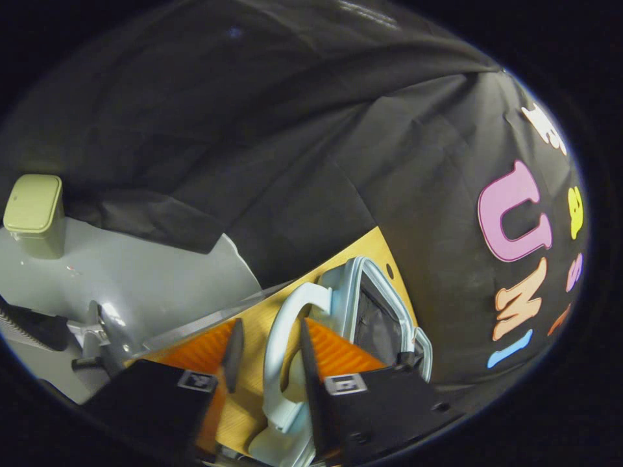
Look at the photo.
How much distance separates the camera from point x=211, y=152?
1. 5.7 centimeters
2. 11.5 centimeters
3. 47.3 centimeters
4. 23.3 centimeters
3
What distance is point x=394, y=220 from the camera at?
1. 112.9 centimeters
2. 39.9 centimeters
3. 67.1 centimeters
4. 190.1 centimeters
3
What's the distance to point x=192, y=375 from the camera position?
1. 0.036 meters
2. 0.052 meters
2
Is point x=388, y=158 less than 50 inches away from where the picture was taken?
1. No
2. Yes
2
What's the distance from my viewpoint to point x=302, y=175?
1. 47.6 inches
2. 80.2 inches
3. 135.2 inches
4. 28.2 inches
4
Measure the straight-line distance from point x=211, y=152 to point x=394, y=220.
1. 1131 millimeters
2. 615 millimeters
2
